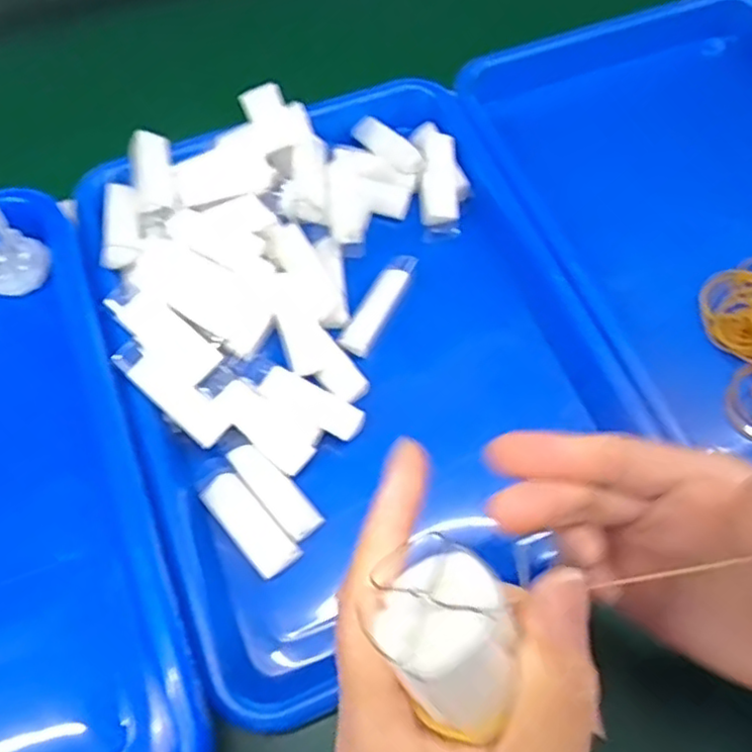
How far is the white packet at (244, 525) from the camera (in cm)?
33.4
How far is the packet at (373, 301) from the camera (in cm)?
38.8
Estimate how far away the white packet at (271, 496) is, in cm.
34.2
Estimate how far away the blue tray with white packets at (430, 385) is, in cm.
38.6
